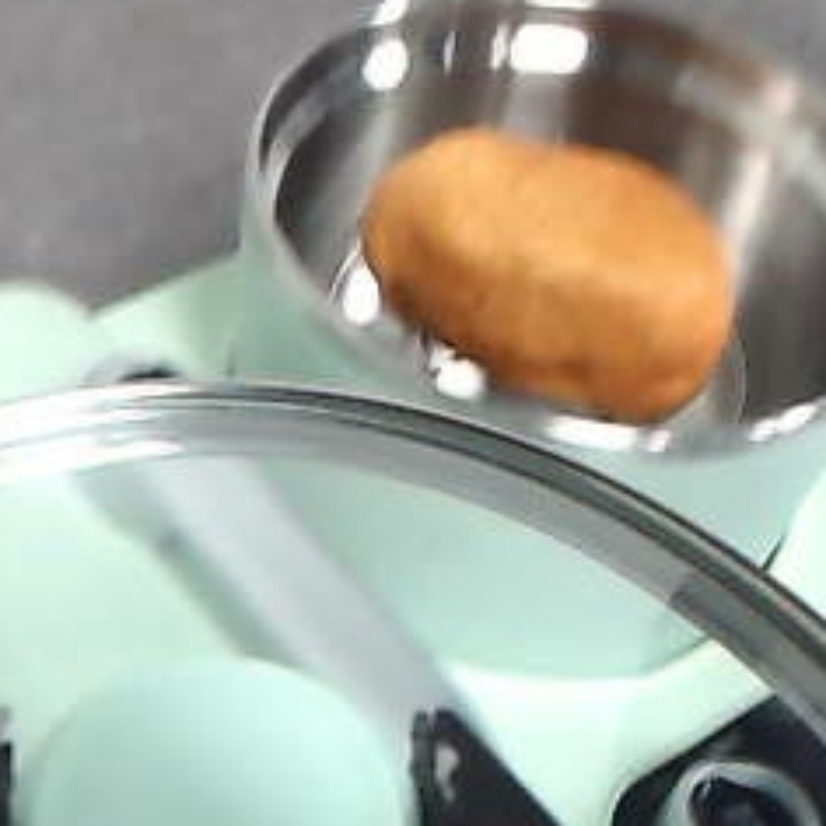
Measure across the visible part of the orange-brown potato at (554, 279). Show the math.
Real size ≈ 9.2 cm
Endpoints: (362, 235), (736, 322)
Apparent size = √((736 - 362)² + (322 - 235)²) = 384 px
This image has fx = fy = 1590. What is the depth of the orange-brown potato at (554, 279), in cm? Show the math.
Distance = focal length × real size / apparent size = 1590 × 9.2 / 384 = 38.1 cm
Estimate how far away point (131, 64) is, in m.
0.623
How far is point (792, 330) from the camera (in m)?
0.402
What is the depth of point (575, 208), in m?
0.374
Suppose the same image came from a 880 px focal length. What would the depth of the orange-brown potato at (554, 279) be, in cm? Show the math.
Distance = focal length × real size / apparent size = 880 × 9.2 / 384 = 21.1 cm
